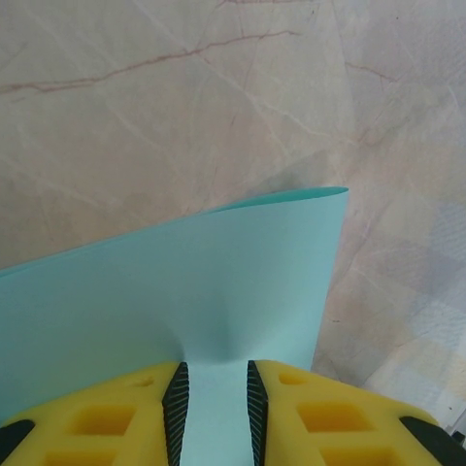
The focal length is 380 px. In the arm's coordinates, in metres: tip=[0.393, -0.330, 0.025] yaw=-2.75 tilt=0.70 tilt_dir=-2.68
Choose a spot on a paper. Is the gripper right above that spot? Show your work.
Paper: pixel (149, 291)
Going straight down, the gripper lands at: (203, 369)
Gap right in the picture ~ -0.014 m
Gap up in the picture ~ 0.029 m
Picture right, in the arm's axes = (cos(yaw), sin(yaw)) = (cos(-2.75), sin(-2.75)) = (-0.924, -0.382)
Picture up, in the arm's axes = (-sin(yaw), cos(yaw)) = (0.382, -0.924)
Move = gap right * picture right + gap up * picture up = -0.014 * (-0.924, -0.382) + 0.029 * (0.382, -0.924) = (0.024, -0.021) m
Goal = tip + move = (0.393, -0.330) + (0.024, -0.021) = (0.417, -0.351) m
Length of the move = sqrt(0.024**2 + (-0.021)**2) = 0.032 m
Lined up (within 0.02 m)? 0.032 >= 0.02, so no
